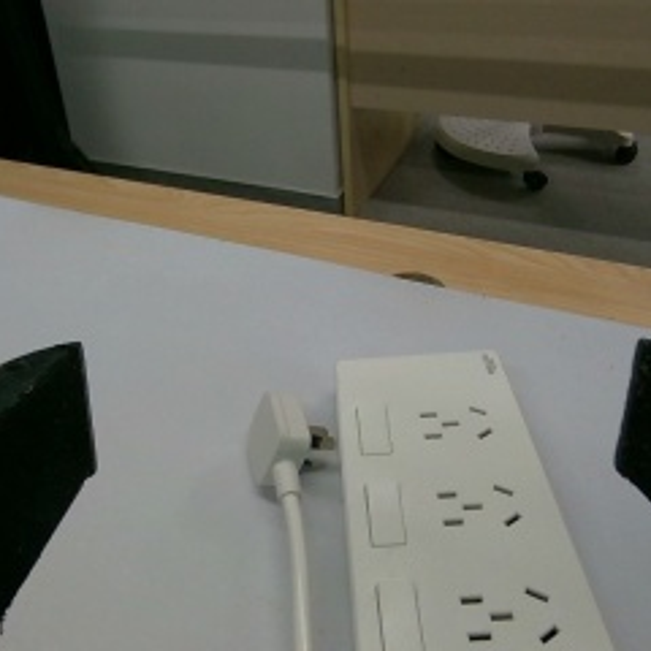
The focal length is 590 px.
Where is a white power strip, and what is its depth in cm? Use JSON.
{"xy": [470, 581], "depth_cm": 21.5}
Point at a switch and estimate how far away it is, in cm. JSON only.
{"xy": [381, 492], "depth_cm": 24.6}
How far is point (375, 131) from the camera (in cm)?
172.4
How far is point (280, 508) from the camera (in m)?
0.27
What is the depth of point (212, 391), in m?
0.34
